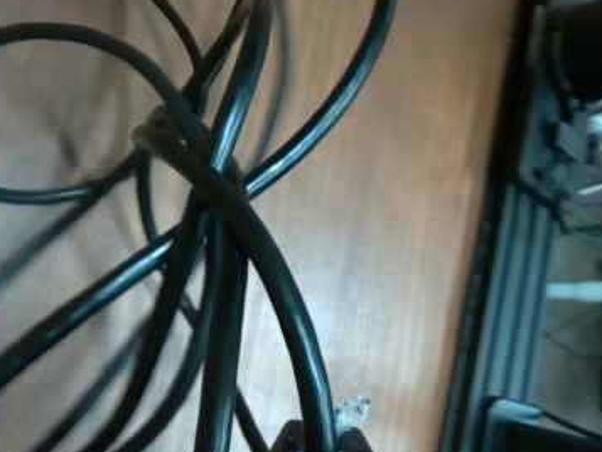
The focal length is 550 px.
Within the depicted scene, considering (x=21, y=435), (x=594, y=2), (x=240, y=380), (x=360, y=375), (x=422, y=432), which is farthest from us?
(x=594, y=2)

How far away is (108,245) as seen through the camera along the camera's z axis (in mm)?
213

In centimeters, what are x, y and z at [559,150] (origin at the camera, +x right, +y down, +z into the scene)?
(16.6, -4.8, 34.5)

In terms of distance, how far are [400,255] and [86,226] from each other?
0.164 metres

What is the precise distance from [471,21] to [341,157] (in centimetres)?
14.7

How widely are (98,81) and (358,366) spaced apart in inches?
6.98

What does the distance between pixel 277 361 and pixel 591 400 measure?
7.643ft

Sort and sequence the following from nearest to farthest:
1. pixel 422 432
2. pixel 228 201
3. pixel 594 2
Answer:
pixel 228 201 → pixel 422 432 → pixel 594 2

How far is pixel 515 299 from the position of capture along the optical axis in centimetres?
32.9

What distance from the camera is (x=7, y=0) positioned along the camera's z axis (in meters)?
0.199

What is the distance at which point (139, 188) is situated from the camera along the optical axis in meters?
0.221

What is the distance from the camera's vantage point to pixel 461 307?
0.327 m

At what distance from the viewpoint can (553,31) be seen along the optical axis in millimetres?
346

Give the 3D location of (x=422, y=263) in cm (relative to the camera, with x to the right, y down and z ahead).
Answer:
(7.0, 2.2, 31.0)

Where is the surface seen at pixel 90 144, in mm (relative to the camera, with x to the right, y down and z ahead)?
(-79, -30, 211)

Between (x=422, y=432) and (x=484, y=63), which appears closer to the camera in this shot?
(x=422, y=432)

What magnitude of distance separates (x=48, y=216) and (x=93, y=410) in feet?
0.240

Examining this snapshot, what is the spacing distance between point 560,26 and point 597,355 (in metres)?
2.220

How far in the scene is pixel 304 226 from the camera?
0.265 metres

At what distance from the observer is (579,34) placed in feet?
1.070

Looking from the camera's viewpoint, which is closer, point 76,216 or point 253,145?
point 76,216

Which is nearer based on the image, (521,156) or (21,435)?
(21,435)

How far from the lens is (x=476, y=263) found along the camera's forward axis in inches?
13.15
